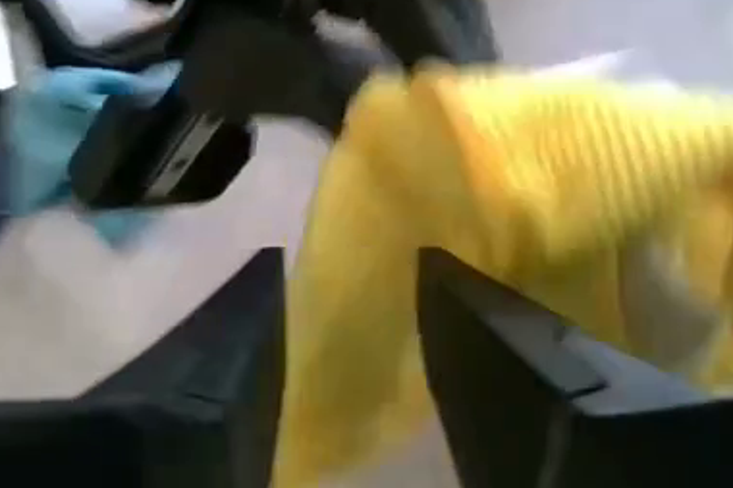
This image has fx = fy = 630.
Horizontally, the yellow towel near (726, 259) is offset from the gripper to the right.
